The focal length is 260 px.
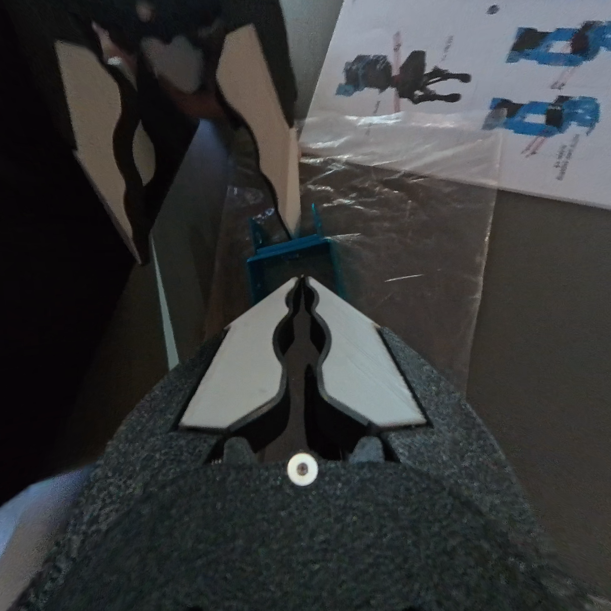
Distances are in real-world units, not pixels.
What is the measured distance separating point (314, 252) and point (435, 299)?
0.081 meters

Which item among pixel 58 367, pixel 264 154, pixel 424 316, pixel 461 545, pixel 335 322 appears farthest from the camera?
pixel 58 367

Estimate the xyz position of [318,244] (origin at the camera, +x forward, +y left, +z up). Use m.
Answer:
(0.152, -0.007, 0.036)

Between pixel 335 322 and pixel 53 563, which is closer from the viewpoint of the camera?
pixel 53 563

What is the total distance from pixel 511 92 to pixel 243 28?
0.492 feet

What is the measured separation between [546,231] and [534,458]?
124 millimetres

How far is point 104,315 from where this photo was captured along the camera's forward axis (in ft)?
0.706

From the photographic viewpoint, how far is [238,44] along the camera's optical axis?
0.113 metres

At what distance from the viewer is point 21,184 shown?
15.6 centimetres

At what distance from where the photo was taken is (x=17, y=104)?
0.479 feet

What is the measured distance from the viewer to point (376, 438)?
0.062 m

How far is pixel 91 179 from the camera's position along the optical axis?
0.438 feet

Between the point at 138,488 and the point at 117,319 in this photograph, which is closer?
the point at 138,488

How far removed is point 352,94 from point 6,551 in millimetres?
487

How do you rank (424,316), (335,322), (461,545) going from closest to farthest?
(461,545) < (335,322) < (424,316)

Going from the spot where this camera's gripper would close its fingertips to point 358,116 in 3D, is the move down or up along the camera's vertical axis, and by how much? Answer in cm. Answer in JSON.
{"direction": "up", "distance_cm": 11.0}

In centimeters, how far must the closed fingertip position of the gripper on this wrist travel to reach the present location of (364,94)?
13.2

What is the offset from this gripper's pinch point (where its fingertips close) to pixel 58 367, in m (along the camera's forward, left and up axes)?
(0.049, 0.193, -0.064)

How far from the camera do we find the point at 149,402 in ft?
0.227

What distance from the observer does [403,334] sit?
15.8 cm

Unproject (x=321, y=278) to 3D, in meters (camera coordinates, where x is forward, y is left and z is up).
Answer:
(0.172, -0.011, 0.018)

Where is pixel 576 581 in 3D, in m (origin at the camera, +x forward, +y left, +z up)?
(0.130, -0.138, -0.140)

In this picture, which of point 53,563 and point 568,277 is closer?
point 53,563

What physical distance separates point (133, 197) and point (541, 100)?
0.236m

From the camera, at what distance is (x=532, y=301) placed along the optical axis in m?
0.141

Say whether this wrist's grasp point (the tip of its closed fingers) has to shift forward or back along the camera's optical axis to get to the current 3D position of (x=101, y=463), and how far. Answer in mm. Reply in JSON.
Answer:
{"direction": "back", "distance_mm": 95}

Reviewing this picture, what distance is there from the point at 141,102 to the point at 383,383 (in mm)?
242
